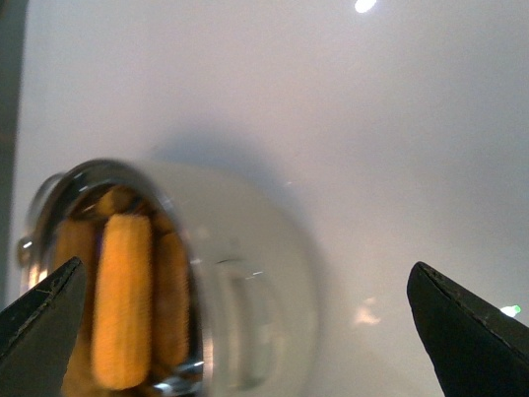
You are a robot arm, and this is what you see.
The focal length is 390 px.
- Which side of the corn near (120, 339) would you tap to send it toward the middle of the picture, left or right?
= left
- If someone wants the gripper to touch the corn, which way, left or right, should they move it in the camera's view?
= left
